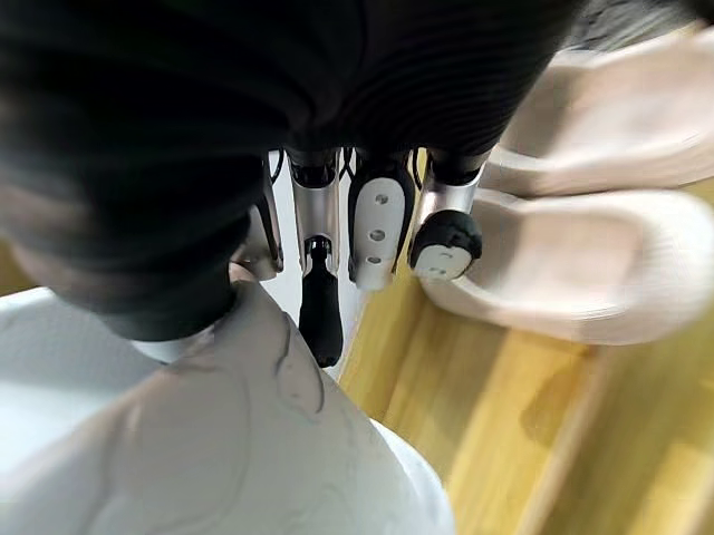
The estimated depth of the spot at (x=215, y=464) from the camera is 0.061 m.
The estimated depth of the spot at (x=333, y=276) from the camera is 0.127 m.
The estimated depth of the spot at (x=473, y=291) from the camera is 0.255 m.
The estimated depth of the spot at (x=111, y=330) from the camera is 0.063 m.
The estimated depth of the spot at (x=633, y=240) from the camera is 0.161 m.
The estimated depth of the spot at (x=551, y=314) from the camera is 0.194 m.
